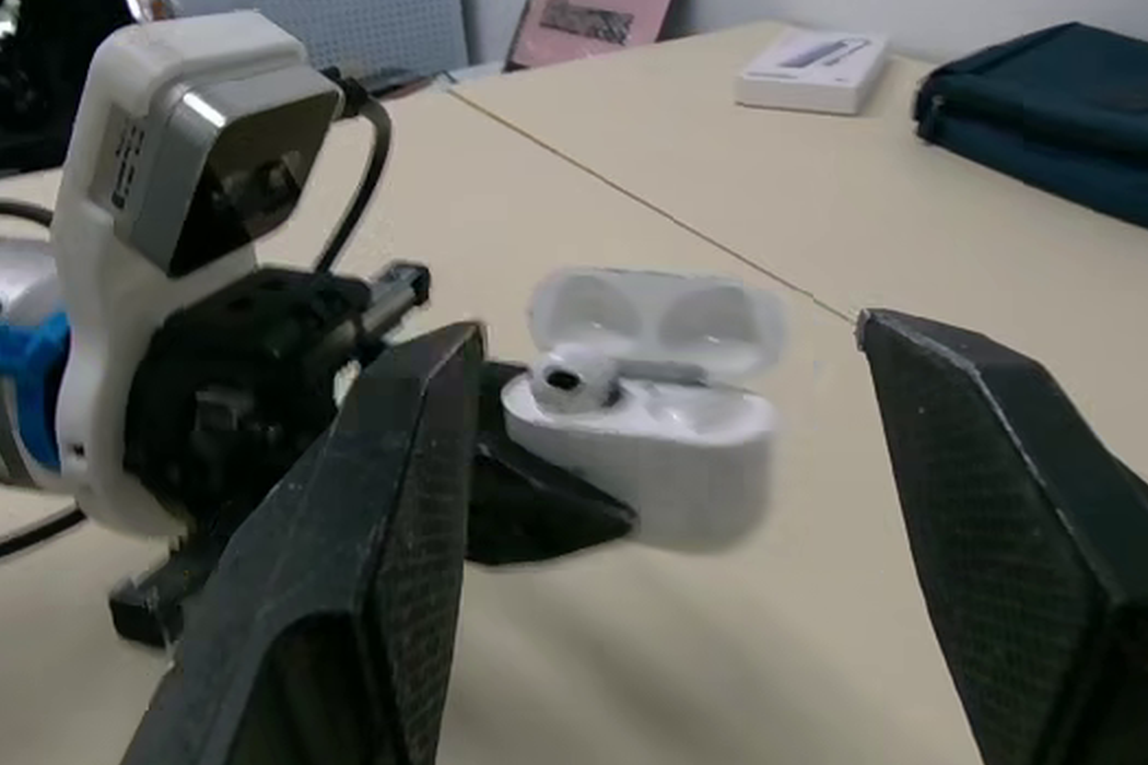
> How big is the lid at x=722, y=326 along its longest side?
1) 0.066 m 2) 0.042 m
2
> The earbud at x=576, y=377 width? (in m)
0.015 m.
